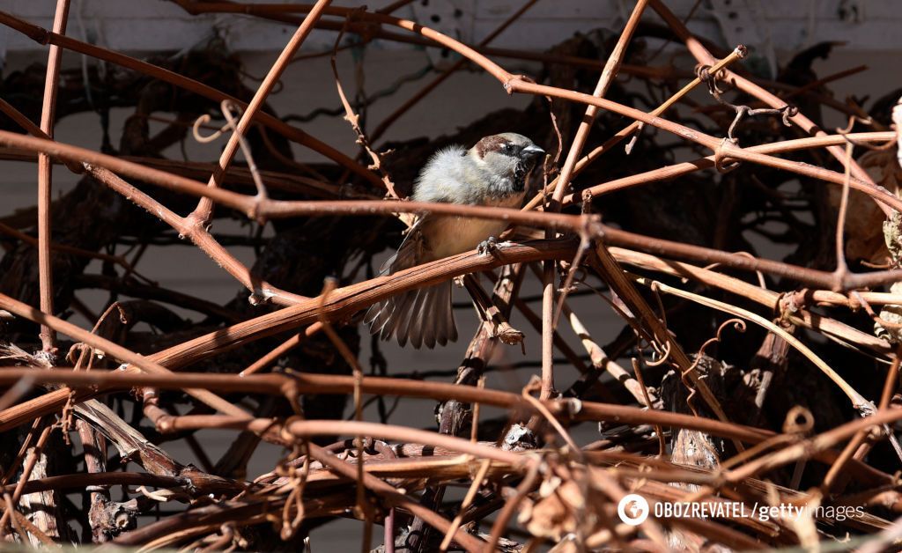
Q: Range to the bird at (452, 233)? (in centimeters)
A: ~85.4 cm
